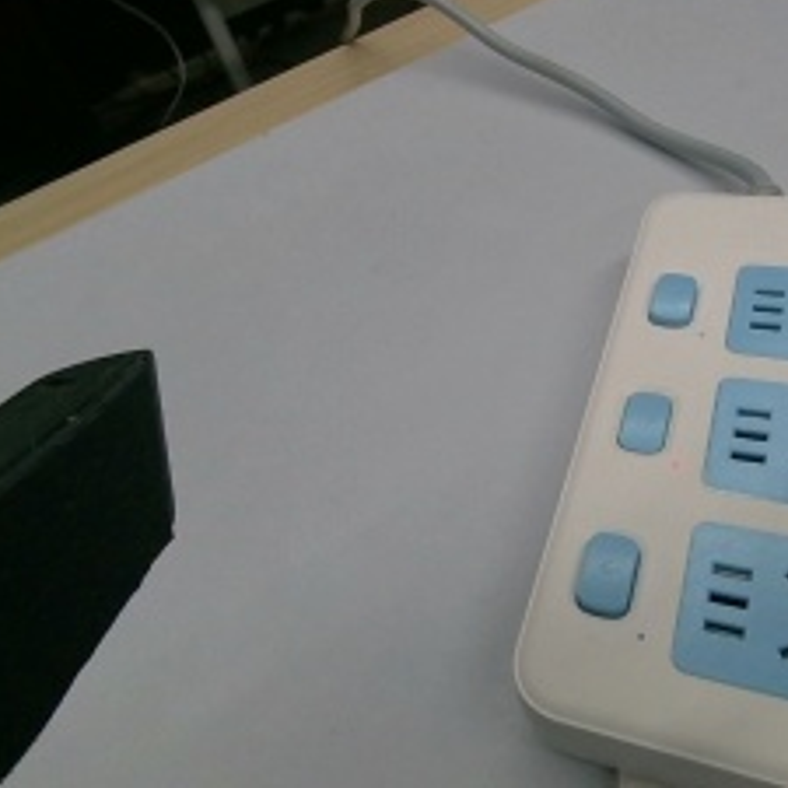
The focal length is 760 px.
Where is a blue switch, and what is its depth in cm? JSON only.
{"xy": [611, 555], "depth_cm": 16.7}
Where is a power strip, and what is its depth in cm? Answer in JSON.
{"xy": [702, 649], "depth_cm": 15.2}
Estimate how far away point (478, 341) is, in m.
0.260
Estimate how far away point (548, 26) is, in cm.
39.3
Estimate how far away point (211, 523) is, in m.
0.233
